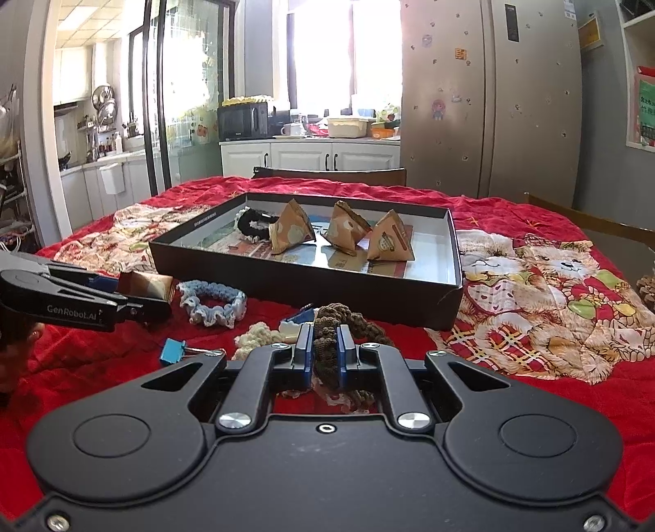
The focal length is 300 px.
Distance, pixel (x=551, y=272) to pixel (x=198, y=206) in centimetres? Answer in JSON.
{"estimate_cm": 59.5}
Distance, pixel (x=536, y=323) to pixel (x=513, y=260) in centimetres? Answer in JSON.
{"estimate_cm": 13.0}
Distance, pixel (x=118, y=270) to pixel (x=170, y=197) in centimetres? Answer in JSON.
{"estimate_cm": 36.5}
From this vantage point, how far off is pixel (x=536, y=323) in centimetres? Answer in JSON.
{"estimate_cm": 22.1}
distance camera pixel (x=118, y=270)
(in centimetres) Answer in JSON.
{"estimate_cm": 32.1}
